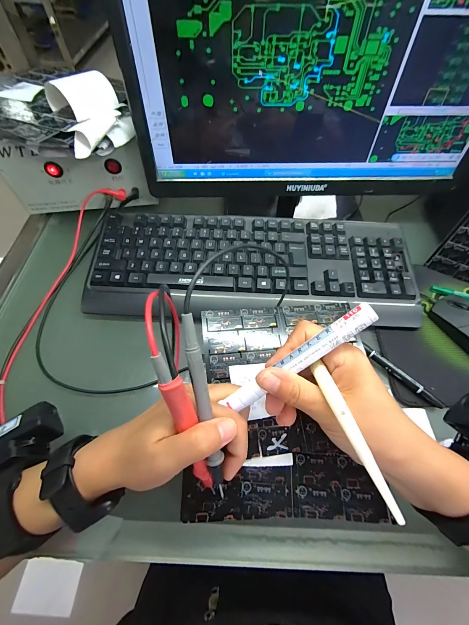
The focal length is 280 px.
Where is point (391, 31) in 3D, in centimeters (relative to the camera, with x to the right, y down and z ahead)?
(15.4, -27.6, 27.0)

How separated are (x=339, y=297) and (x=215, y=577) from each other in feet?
1.34

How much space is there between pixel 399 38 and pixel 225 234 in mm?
265

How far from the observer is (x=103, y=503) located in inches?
8.17

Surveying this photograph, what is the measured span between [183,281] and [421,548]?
1.195 ft

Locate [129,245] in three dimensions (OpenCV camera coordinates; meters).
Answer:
(-0.143, -0.091, 0.375)

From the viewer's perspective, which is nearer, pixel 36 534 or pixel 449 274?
pixel 36 534

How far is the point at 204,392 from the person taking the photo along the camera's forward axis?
184 millimetres

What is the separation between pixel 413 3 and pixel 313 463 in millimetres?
433

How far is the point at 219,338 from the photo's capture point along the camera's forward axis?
0.28 meters

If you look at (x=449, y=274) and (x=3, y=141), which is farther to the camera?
(x=449, y=274)

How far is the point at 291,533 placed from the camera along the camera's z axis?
25.6cm

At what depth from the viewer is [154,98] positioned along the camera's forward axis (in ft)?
1.01

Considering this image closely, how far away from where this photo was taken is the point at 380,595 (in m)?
0.41

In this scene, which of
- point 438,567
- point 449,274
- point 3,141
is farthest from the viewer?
point 449,274

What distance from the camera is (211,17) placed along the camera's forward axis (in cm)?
25.9

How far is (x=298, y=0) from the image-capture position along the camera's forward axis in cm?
25.3

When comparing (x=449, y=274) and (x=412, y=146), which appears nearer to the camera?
(x=412, y=146)

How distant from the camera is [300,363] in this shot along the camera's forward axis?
196 millimetres

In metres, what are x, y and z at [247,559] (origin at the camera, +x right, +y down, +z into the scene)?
(0.012, 0.222, 0.247)

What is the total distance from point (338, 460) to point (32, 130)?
0.45 meters

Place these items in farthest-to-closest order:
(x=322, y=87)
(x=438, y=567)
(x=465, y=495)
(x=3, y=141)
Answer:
1. (x=3, y=141)
2. (x=322, y=87)
3. (x=438, y=567)
4. (x=465, y=495)

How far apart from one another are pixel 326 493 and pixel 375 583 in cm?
34.3
